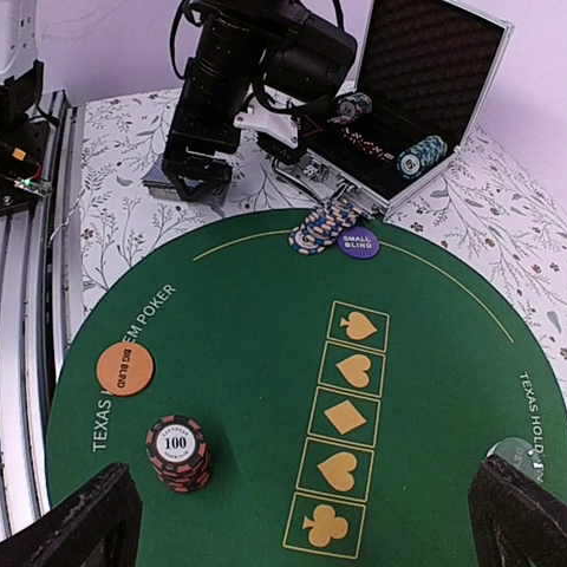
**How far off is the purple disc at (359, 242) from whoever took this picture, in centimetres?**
42.9 cm

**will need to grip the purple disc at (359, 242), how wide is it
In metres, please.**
0.042 m

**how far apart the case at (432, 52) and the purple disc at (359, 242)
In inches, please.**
11.9 in

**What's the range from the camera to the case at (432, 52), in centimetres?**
47.2 cm

